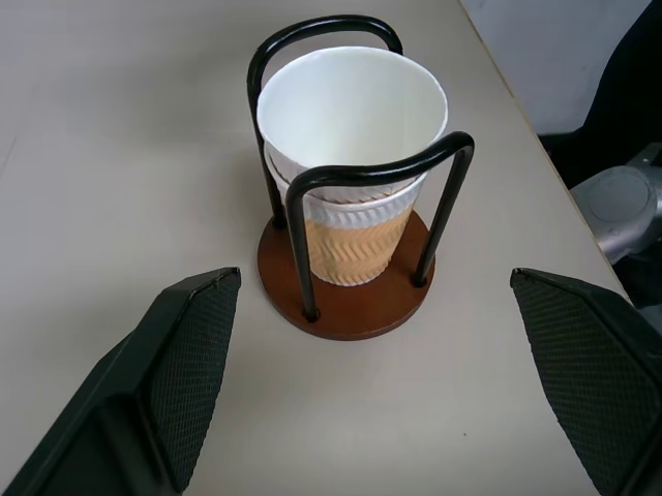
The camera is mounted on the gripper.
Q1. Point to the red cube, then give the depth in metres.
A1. I can't find the red cube in this picture.

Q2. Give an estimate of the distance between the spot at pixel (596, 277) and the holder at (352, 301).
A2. I'd say 0.143 m.

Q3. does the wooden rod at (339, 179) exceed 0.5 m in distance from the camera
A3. I can't find the wooden rod in this picture.

